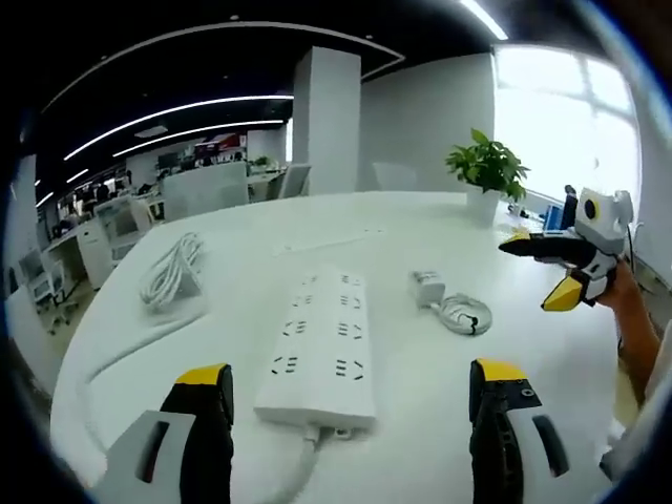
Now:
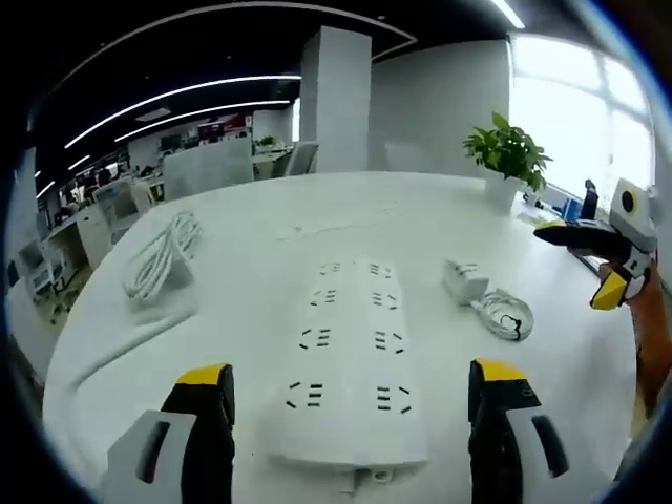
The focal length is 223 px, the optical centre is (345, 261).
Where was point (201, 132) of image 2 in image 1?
[196, 152]
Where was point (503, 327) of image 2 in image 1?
[459, 323]
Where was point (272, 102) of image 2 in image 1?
[266, 122]
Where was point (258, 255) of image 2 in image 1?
[254, 270]
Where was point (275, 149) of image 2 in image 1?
[269, 170]
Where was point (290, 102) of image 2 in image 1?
[283, 122]
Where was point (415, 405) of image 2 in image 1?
[366, 375]
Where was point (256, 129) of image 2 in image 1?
[251, 149]
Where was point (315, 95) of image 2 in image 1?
[307, 115]
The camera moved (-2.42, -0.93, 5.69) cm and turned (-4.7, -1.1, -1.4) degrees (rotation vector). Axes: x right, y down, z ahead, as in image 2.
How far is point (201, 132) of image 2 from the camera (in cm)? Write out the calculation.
Match in image 1: (196, 152)
Lens distortion: too large to triangulate
Depth ≈ 339.9 cm
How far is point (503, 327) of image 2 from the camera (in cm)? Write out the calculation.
Match in image 1: (459, 323)
Lens distortion: too large to triangulate
Depth ≈ 18.1 cm
